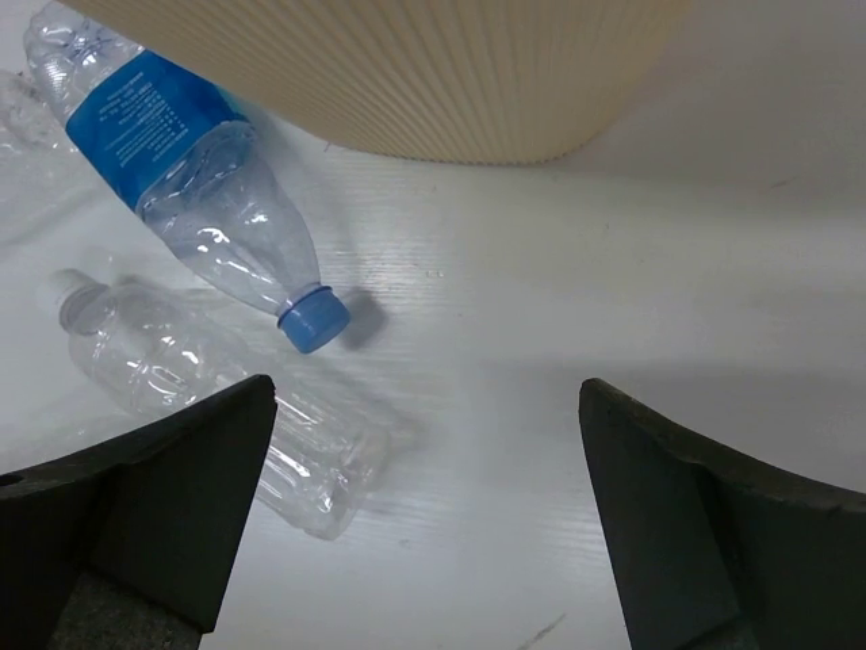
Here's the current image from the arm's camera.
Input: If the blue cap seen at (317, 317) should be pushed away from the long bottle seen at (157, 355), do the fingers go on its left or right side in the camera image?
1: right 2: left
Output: 2: left
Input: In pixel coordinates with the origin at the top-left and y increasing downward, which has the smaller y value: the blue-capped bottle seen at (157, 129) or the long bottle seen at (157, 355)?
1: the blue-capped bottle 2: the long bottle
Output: 1: the blue-capped bottle
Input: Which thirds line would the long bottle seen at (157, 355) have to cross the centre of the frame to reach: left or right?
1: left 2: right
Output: 2: right
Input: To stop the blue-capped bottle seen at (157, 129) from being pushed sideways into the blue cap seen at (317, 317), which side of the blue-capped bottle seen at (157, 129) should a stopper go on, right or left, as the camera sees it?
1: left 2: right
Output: 2: right
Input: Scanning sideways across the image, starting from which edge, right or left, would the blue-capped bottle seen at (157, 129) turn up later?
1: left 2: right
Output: 2: right
